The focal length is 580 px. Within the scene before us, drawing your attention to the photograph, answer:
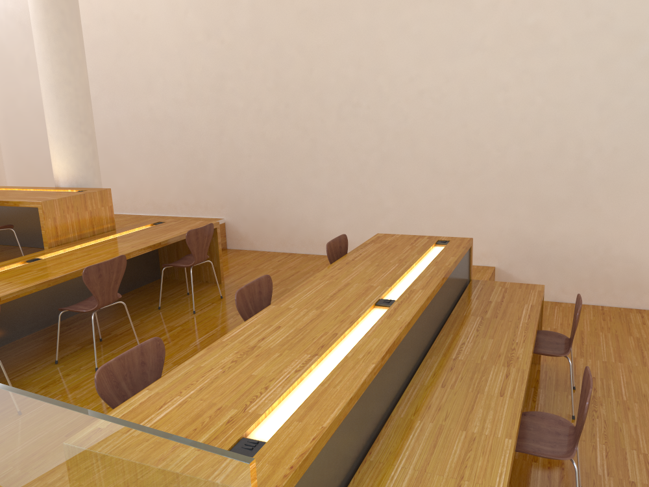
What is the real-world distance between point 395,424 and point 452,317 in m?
1.33

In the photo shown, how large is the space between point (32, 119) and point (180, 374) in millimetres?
6862

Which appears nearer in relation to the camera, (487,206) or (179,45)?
(487,206)

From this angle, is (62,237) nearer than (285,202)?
Yes

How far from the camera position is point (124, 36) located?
272 inches

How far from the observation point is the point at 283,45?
6.13 meters

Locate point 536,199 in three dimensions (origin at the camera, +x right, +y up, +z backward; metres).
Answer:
(2.01, 0.42, -5.47)

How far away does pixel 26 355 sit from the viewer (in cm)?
404

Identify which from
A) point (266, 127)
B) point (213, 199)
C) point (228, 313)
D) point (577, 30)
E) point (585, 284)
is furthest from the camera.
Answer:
point (213, 199)

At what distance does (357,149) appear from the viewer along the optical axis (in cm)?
606

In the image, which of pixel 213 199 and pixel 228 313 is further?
pixel 213 199

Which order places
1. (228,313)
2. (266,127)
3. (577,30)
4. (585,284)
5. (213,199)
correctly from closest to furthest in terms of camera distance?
(228,313)
(577,30)
(585,284)
(266,127)
(213,199)

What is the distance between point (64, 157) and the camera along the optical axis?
17.7 feet

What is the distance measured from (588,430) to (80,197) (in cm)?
421

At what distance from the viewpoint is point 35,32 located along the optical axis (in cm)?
519

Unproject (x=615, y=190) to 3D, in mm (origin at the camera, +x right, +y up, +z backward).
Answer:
(2617, 476, -5190)

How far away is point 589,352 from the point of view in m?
4.46

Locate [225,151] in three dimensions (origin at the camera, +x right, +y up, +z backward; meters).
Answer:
(-1.15, 1.07, -6.71)

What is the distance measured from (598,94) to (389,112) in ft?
6.25

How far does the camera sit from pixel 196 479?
1.50 m

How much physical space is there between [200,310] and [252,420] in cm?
304

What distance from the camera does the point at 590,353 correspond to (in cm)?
444

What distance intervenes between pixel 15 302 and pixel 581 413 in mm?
3886
